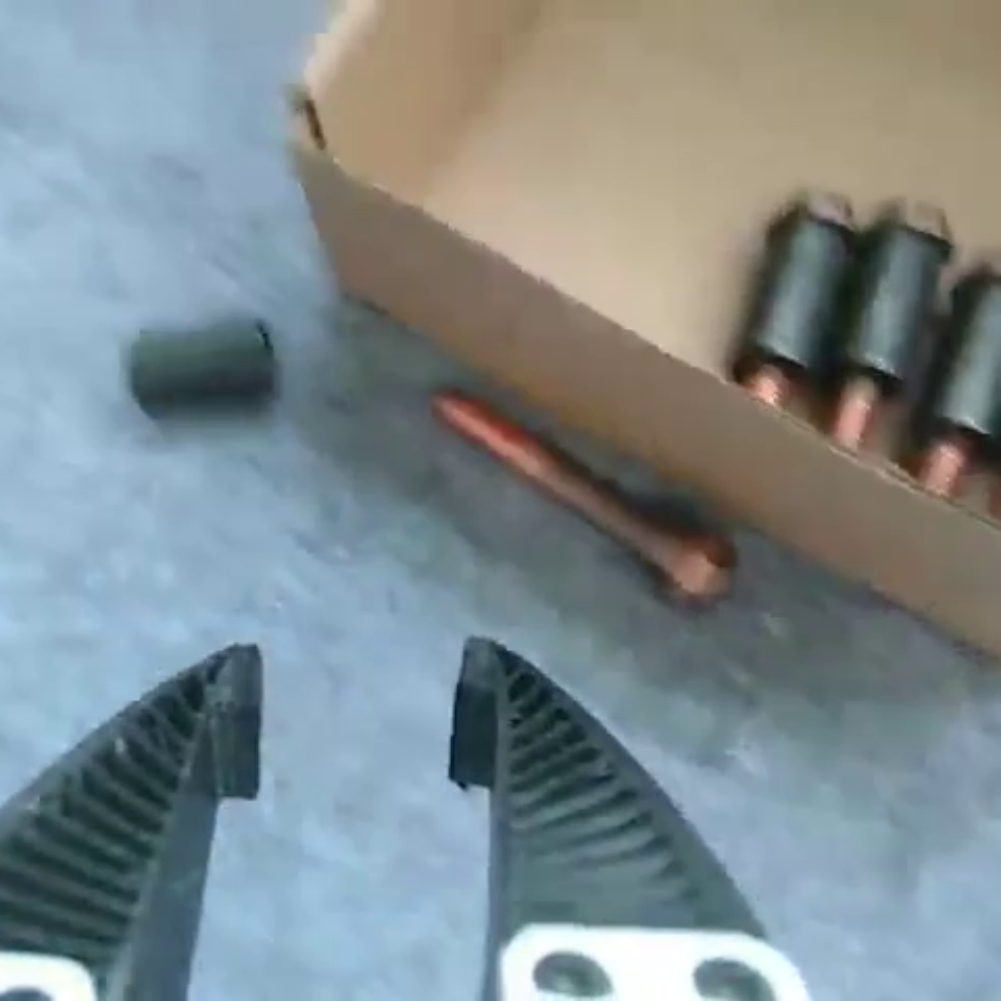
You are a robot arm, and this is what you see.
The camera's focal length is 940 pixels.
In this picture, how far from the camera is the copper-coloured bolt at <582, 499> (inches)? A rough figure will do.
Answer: The depth is 8 in.
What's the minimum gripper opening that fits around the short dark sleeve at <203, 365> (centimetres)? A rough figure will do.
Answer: 2 cm wide.
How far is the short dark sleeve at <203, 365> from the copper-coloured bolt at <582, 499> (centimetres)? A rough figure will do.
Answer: About 10 cm.
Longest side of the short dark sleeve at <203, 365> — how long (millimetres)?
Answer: Looks like 38 mm.
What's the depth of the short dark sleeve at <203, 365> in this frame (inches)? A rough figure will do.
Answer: 9 in from the camera.
